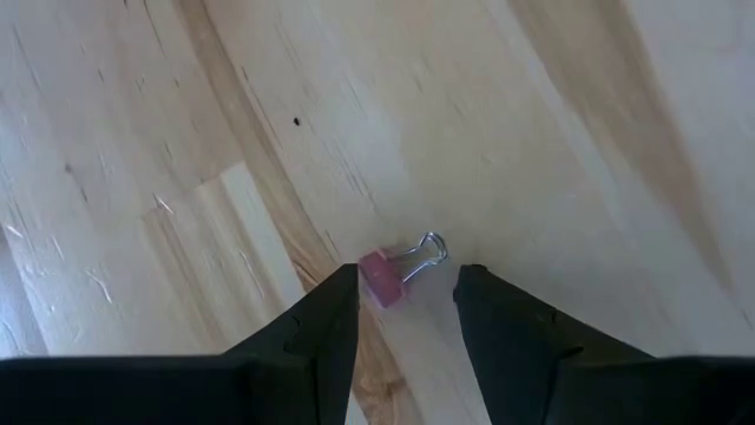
- What offset, measured in the gripper's frame, separates the fingertips from the small pink binder clip located at [380, 280]? (Unit: centimetres)
= 1.0 to the left, 0.1 up, 0.1 back
